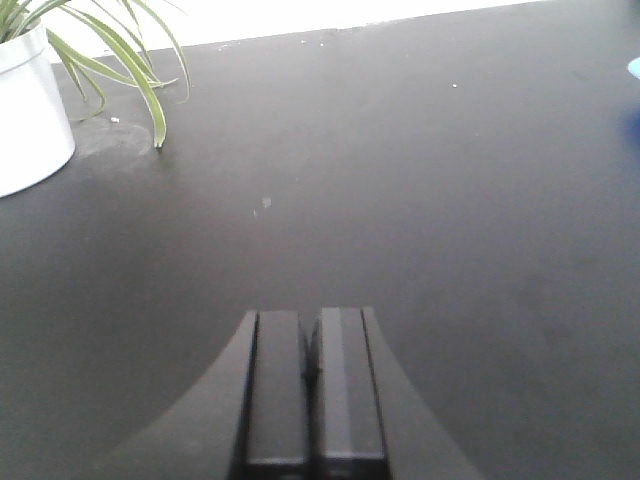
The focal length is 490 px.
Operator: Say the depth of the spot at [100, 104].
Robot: 25 inches
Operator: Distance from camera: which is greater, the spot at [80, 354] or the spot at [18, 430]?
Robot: the spot at [80, 354]
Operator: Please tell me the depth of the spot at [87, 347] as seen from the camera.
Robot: 12 inches
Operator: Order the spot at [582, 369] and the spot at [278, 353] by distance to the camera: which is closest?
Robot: the spot at [278, 353]
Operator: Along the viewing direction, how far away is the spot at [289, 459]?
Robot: 3 inches
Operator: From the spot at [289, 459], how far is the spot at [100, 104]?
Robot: 25 inches
